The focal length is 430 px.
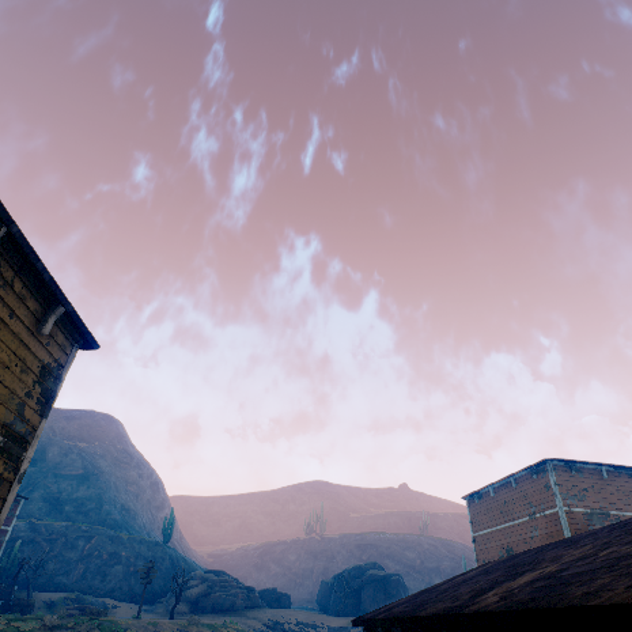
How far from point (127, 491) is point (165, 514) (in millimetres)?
10455

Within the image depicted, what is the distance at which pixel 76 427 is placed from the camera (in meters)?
78.2

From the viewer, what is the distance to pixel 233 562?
8312 centimetres

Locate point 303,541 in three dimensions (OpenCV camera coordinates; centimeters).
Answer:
(-187, 4027, 8082)

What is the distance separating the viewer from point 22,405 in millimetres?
6730

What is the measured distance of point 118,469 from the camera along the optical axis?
238 feet

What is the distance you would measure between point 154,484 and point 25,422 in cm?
8061

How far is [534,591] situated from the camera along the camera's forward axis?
9.19 feet

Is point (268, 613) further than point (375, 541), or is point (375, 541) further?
point (375, 541)

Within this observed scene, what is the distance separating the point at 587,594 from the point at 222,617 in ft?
149

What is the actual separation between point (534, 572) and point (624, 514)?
2174cm

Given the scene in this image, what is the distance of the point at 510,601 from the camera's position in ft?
9.40

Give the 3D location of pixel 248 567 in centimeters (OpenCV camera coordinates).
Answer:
(-1161, 4389, 7983)

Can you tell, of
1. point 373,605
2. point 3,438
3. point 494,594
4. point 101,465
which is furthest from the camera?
point 101,465

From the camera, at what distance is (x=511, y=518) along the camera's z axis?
22691mm

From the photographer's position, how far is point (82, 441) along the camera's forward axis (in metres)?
76.0

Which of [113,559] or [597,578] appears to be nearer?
[597,578]

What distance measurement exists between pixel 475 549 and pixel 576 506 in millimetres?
7997

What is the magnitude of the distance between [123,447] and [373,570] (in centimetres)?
4871

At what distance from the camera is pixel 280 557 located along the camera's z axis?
7895cm

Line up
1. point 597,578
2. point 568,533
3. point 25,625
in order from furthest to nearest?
point 25,625 > point 568,533 > point 597,578

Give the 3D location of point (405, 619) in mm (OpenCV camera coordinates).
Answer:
(1021, 3364, 4996)

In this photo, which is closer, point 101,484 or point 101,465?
point 101,484
